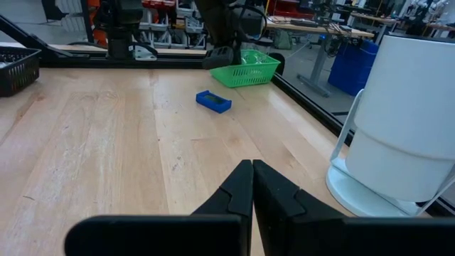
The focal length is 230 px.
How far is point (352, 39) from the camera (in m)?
2.649
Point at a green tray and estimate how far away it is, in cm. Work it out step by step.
Position in the image: (253, 73)
Edge pixels: (210, 72), (279, 63)
Size in pixels = sqrt((279 - 210)^2 + (72 - 63)^2) = 70 px
Actual size ≈ 16.4 cm
Depth = focal length * actual size / size in pixels = 230 * 16.4 / 70 = 53.9 cm
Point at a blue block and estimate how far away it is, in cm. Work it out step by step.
Position in the image: (212, 102)
Edge pixels: (197, 94), (229, 108)
Size in pixels = sqrt((229 - 197)^2 + (108 - 94)^2) = 35 px
Actual size ≈ 6.9 cm
Depth = focal length * actual size / size in pixels = 230 * 6.9 / 35 = 45.3 cm
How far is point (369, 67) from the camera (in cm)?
251.2
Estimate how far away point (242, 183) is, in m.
0.079
